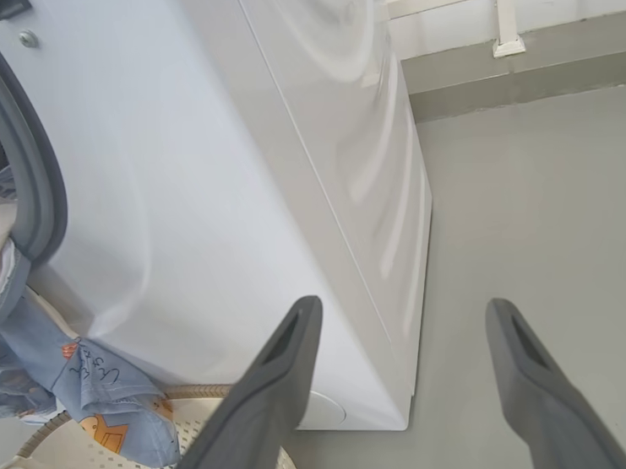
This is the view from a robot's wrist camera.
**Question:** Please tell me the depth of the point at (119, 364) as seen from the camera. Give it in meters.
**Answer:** Around 0.402 meters.

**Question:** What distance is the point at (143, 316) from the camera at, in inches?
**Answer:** Around 14.1 inches.

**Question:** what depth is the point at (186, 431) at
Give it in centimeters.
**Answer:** Around 46.0 centimeters.

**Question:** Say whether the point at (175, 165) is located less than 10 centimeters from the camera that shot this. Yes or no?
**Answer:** No.

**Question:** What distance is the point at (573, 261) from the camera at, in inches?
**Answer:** Around 19.6 inches.

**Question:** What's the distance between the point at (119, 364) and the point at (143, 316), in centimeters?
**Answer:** Around 7.7 centimeters.

